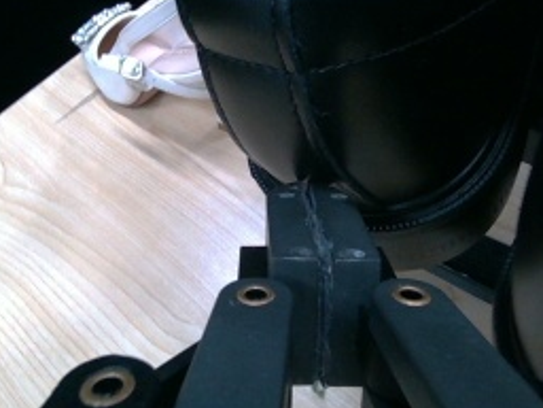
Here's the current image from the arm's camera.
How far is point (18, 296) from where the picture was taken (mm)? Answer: 301 millimetres
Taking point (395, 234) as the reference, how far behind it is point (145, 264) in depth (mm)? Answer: 169 millimetres
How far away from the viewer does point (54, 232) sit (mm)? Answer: 327 millimetres
